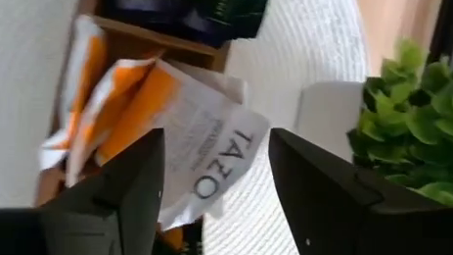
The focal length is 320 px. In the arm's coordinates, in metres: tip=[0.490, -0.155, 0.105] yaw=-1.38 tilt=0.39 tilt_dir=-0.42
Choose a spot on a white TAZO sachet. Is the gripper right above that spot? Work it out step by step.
White TAZO sachet: at (211, 144)
Spot straight below the gripper: (202, 125)
Offset right in the picture ≈ 0.003 m
Offset up in the picture ≈ -0.009 m
Picture right, in the arm's axes = (cos(yaw), sin(yaw)) = (cos(-1.38), sin(-1.38)) = (0.190, -0.982)
Picture up, in the arm's axes = (-sin(yaw), cos(yaw)) = (0.982, 0.190)
Move = offset right * picture right + offset up * picture up = 0.003 * (0.190, -0.982) + (-0.009) * (0.982, 0.190) = (-0.008, -0.005) m
Target = tip + move = (0.490, -0.155) + (-0.008, -0.005) = (0.482, -0.160) m
Distance to move = sqrt((-0.008)^2 + (-0.005)^2) = 0.009 m
Lined up (within 0.02 m)? 0.009 < 0.02, so yes
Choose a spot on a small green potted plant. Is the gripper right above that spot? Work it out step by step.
Small green potted plant: at (431, 134)
Spot straight below the gripper: (202, 125)
Offset right in the picture ≈ 0.081 m
Offset up in the picture ≈ 0.000 m
Picture right, in the arm's axes = (cos(yaw), sin(yaw)) = (cos(-1.38), sin(-1.38)) = (0.190, -0.982)
Picture up, in the arm's axes = (-sin(yaw), cos(yaw)) = (0.982, 0.190)
Move = offset right * picture right + offset up * picture up = 0.081 * (0.190, -0.982) + 0.000 * (0.982, 0.190) = (0.015, -0.080) m
Target = tip + move = (0.490, -0.155) + (0.015, -0.080) = (0.505, -0.235) m
Distance to move = sqrt(0.015^2 + (-0.080)^2) = 0.081 m
Lined up (within 0.02 m)? 0.081 >= 0.02, so no
